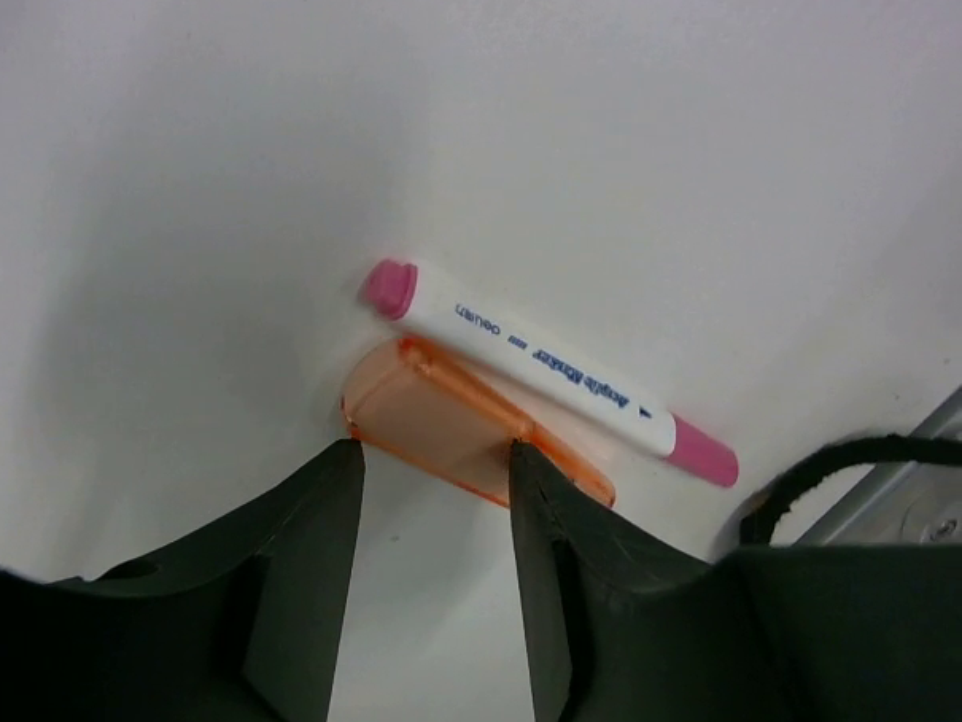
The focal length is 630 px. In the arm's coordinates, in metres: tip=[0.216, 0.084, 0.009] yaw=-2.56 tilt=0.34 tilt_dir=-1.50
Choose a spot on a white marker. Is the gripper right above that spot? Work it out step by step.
White marker: pixel (415, 296)
Going straight down, the gripper lands at: (428, 444)
Offset right in the image ≈ -0.001 m
Offset up in the image ≈ 0.039 m
Image right, in the arm's axes = (cos(yaw), sin(yaw)) = (cos(-2.56), sin(-2.56)) = (-0.836, -0.549)
Image up, in the arm's axes = (-sin(yaw), cos(yaw)) = (0.549, -0.836)
Move = offset right * image right + offset up * image up = -0.001 * (-0.836, -0.549) + 0.039 * (0.549, -0.836) = (0.022, -0.032) m
Target = tip + move = (0.216, 0.084) + (0.022, -0.032) = (0.238, 0.052) m
Distance to move = sqrt(0.022^2 + (-0.032)^2) = 0.039 m
Lined up (within 0.02 m)? 0.039 >= 0.02, so no
